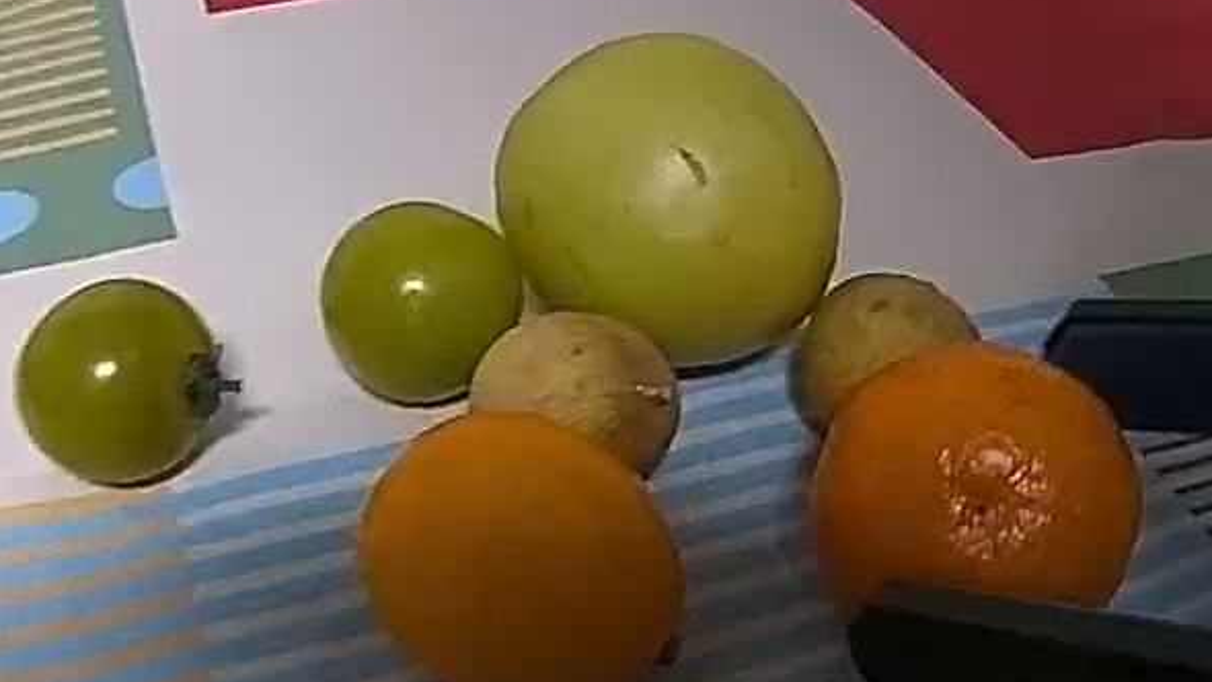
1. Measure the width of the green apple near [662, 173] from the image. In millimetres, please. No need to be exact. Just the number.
50
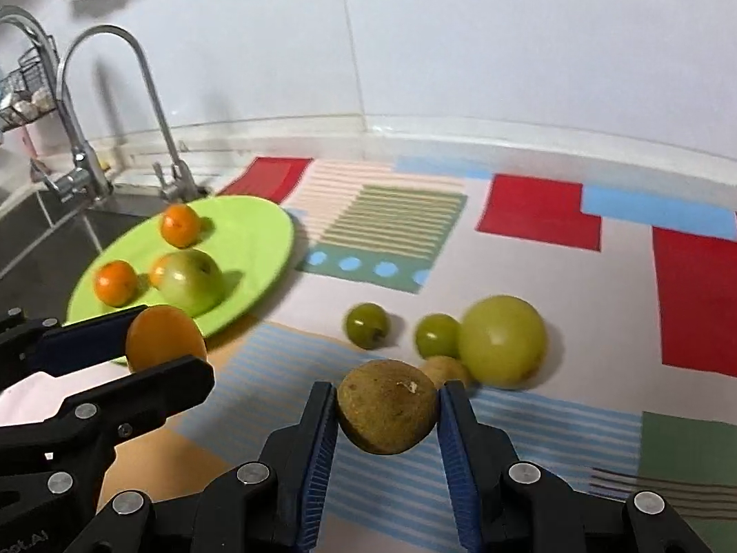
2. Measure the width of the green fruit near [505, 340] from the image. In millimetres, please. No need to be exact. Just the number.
46
